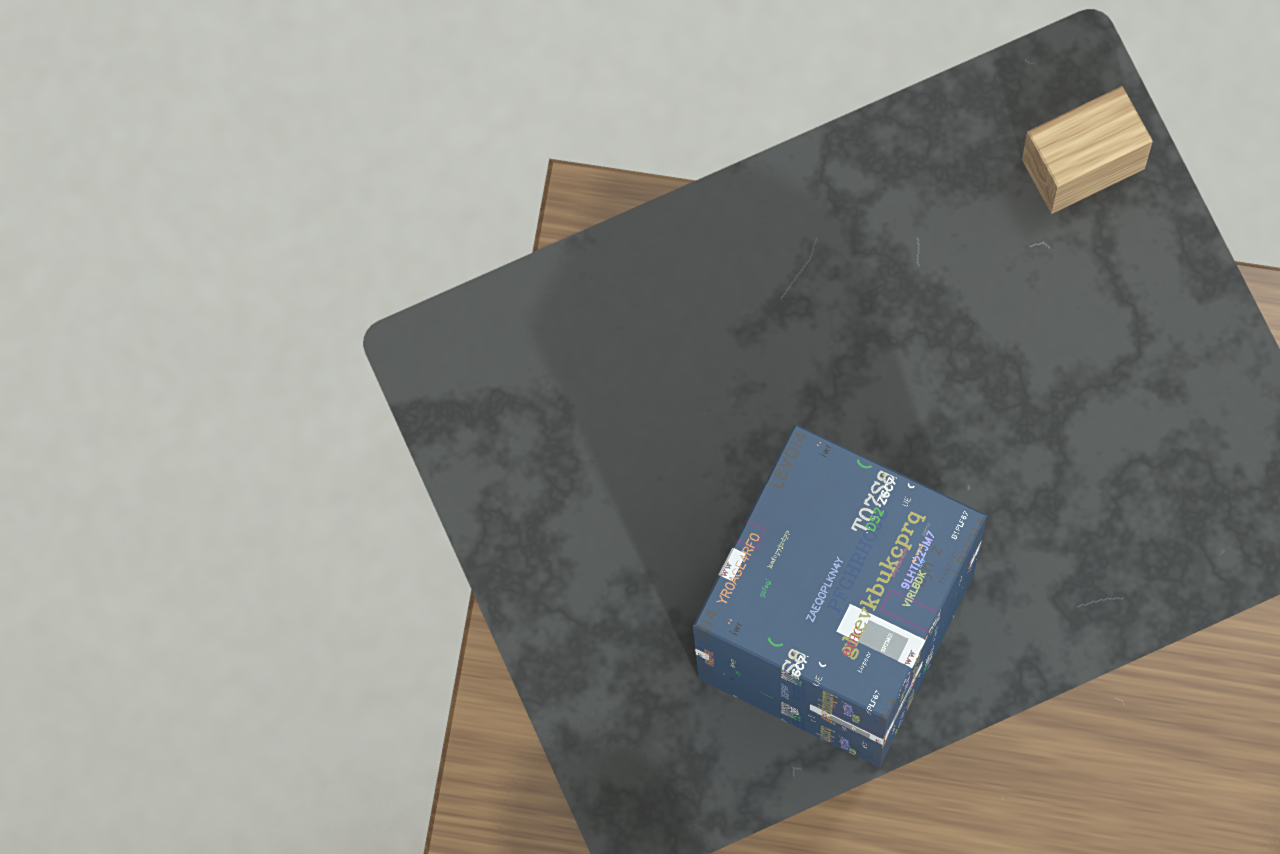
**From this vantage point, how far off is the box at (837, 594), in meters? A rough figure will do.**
Roughly 1.3 meters

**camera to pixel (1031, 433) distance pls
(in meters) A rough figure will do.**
Roughly 1.4 meters

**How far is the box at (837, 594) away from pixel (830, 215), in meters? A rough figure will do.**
Roughly 0.2 meters

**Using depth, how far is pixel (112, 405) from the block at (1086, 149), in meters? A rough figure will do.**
Roughly 0.9 meters

